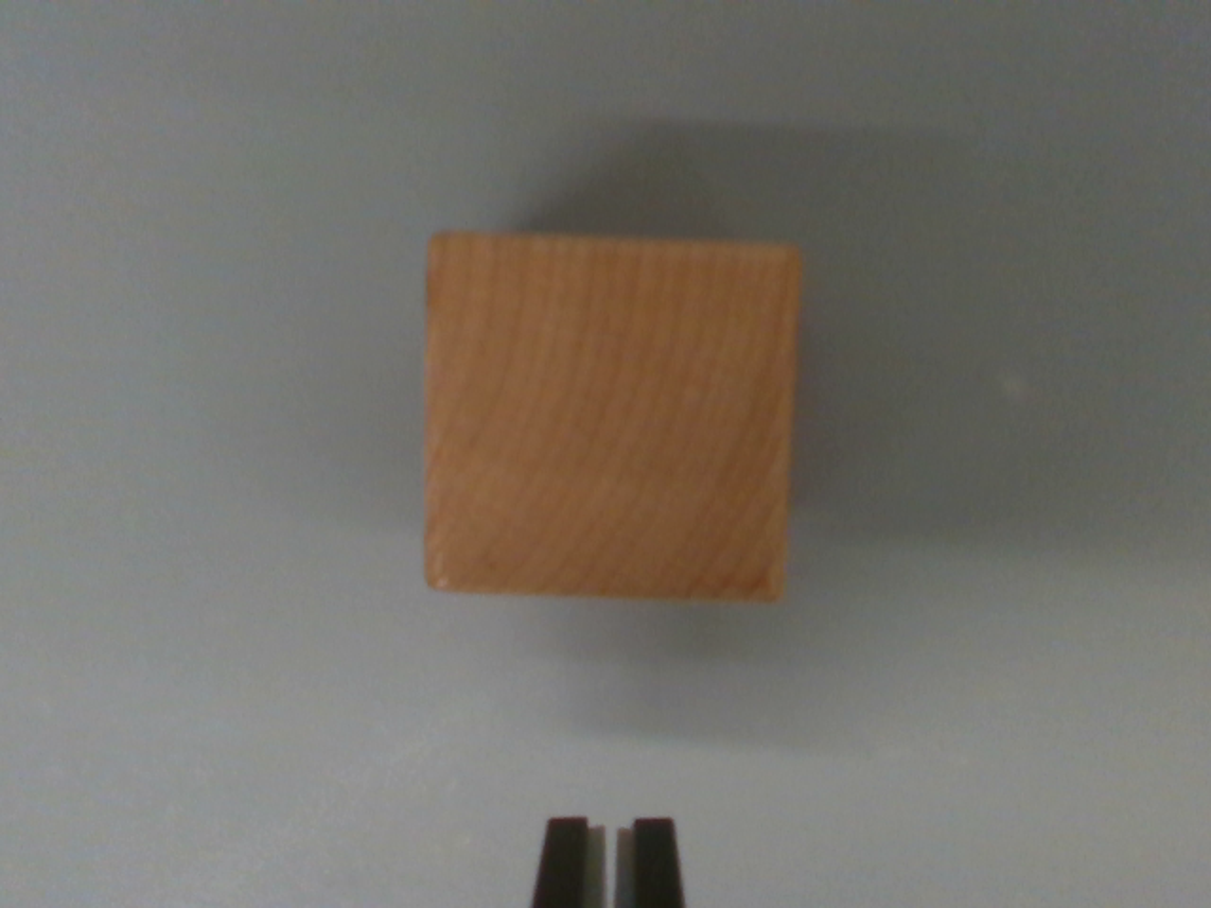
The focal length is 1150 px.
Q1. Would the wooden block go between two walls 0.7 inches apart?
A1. nope

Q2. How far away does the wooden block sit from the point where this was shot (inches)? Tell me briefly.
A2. The range from the camera to the wooden block is 5.4 inches.

